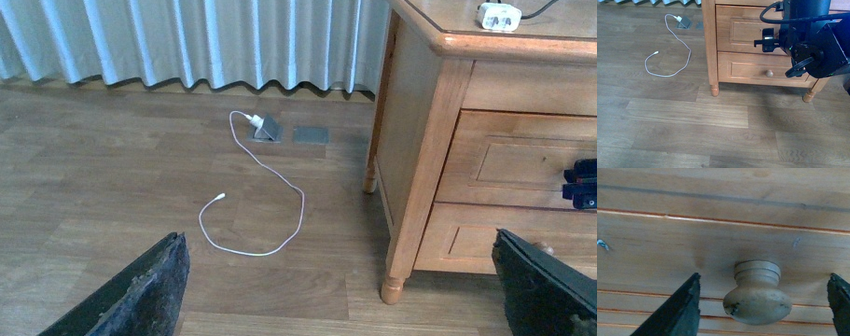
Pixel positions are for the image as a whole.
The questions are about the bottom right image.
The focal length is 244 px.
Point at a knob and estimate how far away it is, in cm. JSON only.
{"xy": [757, 292], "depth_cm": 8.1}
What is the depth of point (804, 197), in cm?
6.5
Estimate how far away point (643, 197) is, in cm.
6.6
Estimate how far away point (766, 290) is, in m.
0.082
